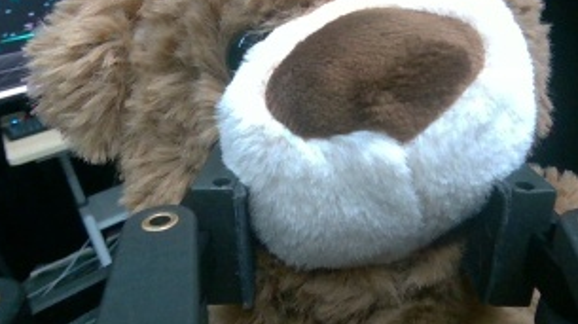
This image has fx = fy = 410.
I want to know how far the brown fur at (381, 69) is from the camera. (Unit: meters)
0.079 meters
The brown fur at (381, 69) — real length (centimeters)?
3.9 centimeters
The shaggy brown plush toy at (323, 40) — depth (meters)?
0.084 meters
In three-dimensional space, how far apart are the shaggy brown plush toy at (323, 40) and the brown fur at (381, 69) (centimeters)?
1.4 centimeters
